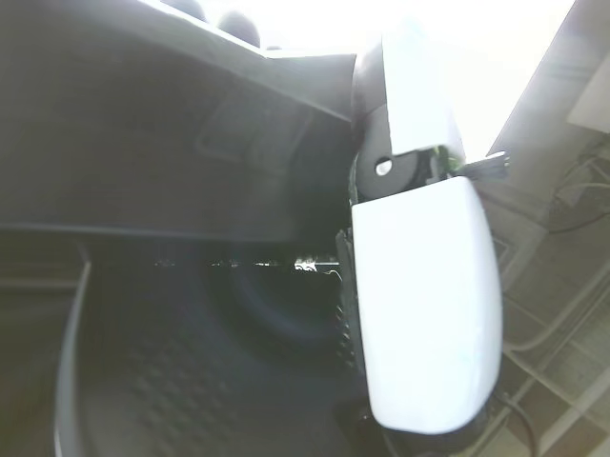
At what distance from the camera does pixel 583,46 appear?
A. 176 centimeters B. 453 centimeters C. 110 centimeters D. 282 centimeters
A
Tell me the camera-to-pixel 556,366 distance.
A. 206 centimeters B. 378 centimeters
A
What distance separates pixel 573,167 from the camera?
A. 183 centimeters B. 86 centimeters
A
